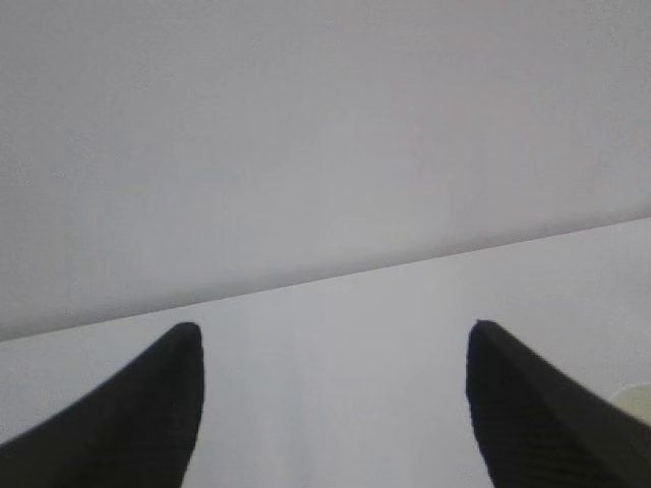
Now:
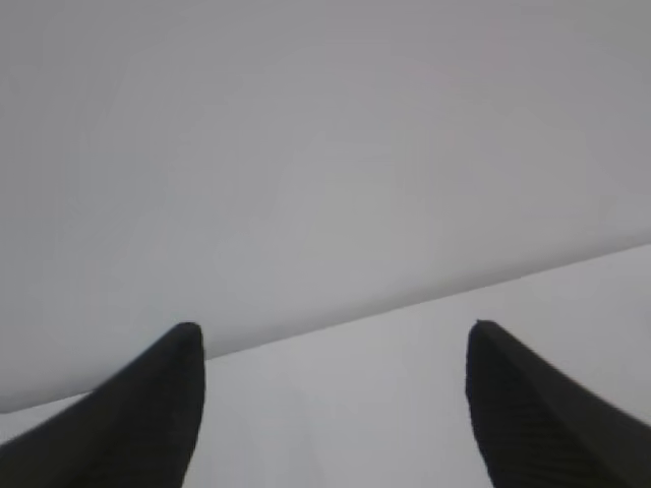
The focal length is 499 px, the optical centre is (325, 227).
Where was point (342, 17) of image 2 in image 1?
[384, 34]
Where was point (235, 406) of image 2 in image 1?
[281, 327]
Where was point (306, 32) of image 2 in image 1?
[356, 44]
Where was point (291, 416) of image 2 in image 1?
[324, 337]
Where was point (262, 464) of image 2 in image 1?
[303, 368]
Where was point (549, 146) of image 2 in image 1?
[547, 137]
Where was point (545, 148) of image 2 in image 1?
[544, 138]
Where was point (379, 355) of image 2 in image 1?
[395, 297]
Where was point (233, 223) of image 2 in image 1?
[287, 187]
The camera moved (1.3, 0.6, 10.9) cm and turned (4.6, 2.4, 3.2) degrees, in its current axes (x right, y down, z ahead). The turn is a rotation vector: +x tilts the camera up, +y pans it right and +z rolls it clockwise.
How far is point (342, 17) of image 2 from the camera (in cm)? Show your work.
Match in image 1: (384, 34)
Lens distortion: small
Corrected for the turn = (384, 34) rotated by (-4.6, -2.4, -3.2) degrees = (352, 77)
Disparity in y = 77 - 17 = 60 px
Pixels from centre = 77 - 227 = -150 px
Depth = (focal length · move down - pixels from centre · move ahead) / disparity = (499 · 0.6 - (-150) · 10.9) / 60 = (299.4 - (-1635)) / 60 = 1934.4 / 60 = 32.2 cm
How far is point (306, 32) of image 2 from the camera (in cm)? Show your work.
Match in image 1: (356, 44)
Lens distortion: small
Corrected for the turn = (356, 44) rotated by (-4.6, -2.4, -3.2) degrees = (326, 88)
Disparity in y = 88 - 32 = 56 px
Pixels from centre = 88 - 227 = -139 px
Depth = (focal length · move down - pixels from centre · move ahead) / disparity = (499 · 0.6 - (-139) · 10.9) / 56 = (299.4 - (-1515.1)) / 56 = 1814.5 / 56 = 32.4 cm
